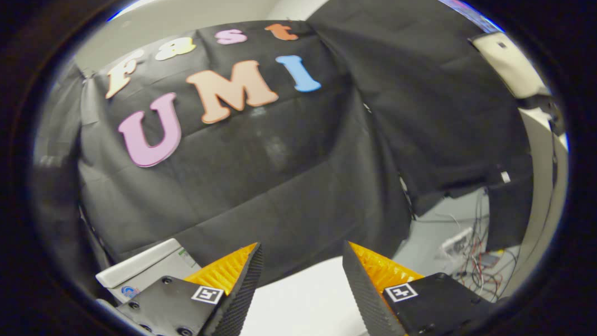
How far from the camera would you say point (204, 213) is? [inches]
Estimated at 22.5 inches.
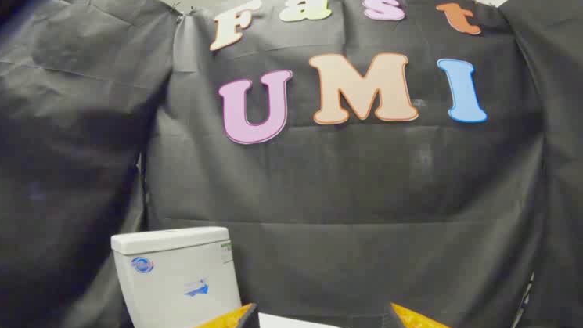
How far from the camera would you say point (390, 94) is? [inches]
Estimated at 30.1 inches.
